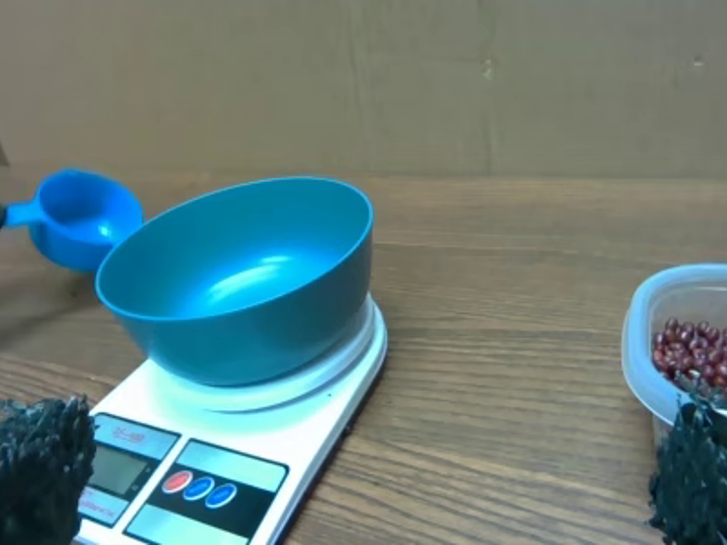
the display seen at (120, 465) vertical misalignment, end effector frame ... Down 18.4 cm.
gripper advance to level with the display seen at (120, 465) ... 15.9 cm.
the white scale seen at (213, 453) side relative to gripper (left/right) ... Left.
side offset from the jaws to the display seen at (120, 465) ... Left 14.4 cm.
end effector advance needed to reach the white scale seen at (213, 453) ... 15.8 cm.
